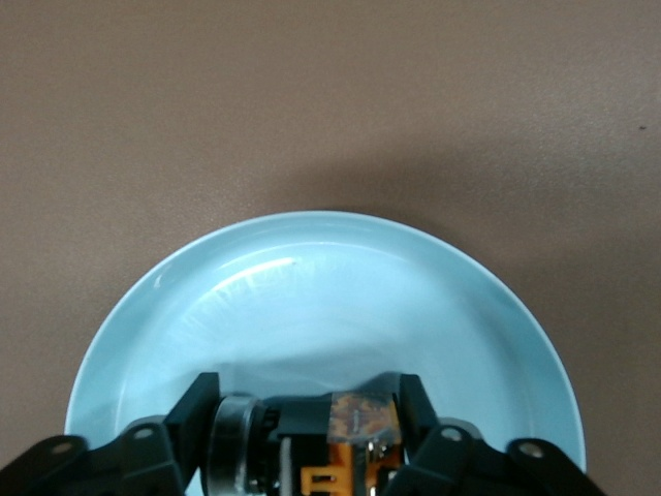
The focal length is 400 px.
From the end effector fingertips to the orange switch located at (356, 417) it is 0.036 meters.
